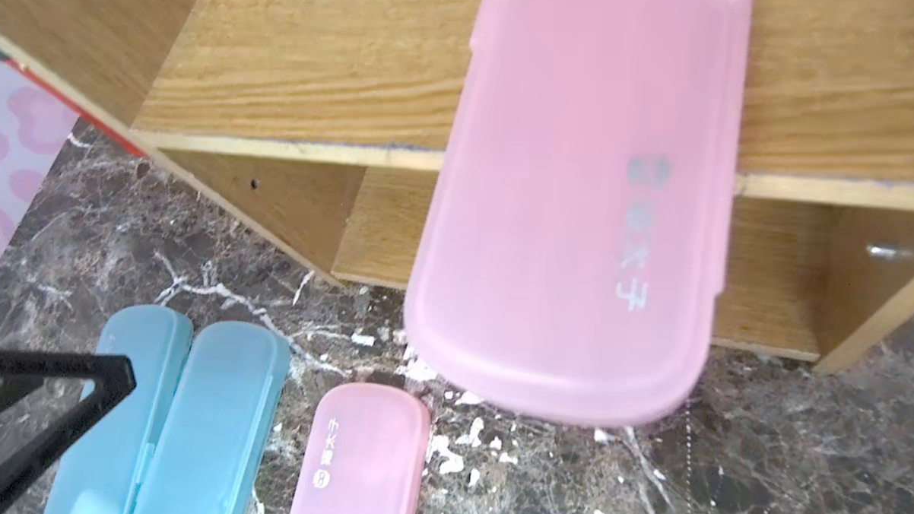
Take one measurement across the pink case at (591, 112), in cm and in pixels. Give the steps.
Real size: about 7.5 cm
Edge pixels: (464, 84), (736, 145)
Size in the image = sqrt((736 - 464)^2 + (145 - 84)^2) = 279 px
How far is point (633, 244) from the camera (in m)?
0.119
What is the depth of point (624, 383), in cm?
10.9
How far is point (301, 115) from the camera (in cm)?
19.4
